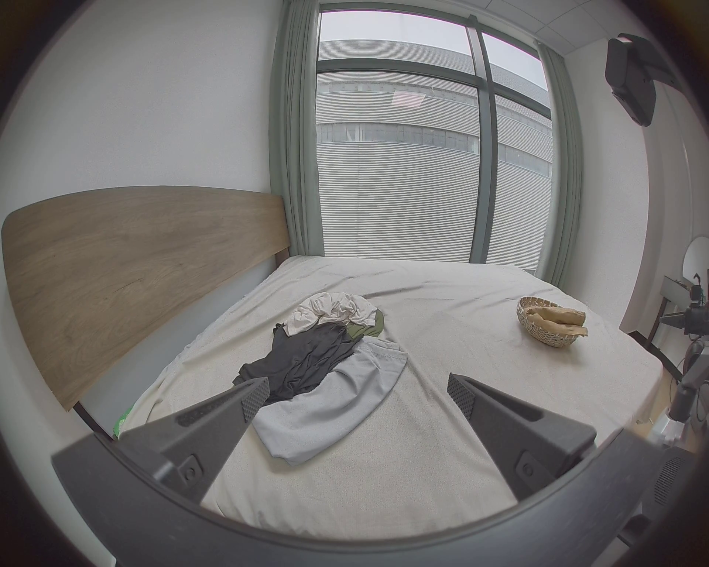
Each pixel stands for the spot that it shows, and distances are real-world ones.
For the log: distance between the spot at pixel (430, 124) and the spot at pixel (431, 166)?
360 mm
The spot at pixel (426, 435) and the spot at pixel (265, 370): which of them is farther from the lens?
the spot at pixel (265, 370)
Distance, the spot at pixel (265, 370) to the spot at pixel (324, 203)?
1352 mm
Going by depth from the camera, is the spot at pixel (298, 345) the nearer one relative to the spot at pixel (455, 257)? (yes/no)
yes
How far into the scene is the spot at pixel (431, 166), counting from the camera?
1305 mm
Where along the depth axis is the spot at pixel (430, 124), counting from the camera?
1171 mm
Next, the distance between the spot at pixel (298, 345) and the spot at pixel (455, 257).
1552 mm
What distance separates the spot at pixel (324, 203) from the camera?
1441 mm
